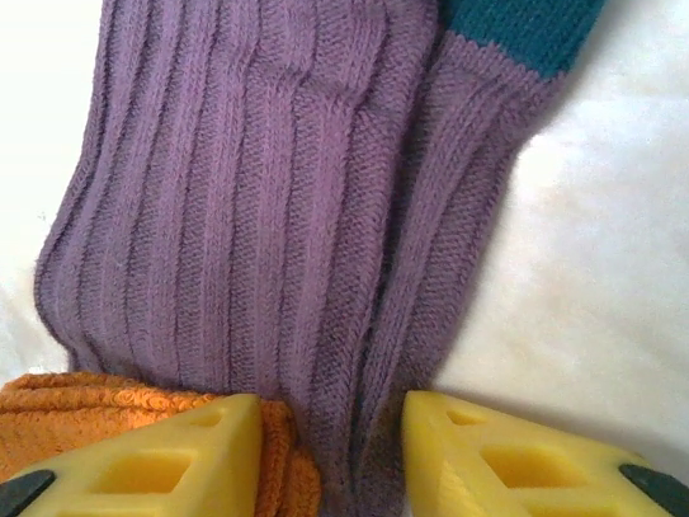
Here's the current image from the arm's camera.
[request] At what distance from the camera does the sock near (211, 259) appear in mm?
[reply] 100 millimetres or so.
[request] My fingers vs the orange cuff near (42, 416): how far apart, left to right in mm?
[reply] That's 62 millimetres left.
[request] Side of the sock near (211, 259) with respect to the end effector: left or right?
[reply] Confirmed: left.
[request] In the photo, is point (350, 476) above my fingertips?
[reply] No.
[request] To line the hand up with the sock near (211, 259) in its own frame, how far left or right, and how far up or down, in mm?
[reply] Go 27 millimetres left and 24 millimetres up.
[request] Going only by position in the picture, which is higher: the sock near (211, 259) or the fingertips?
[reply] In the picture, the sock near (211, 259) appears higher than the fingertips.
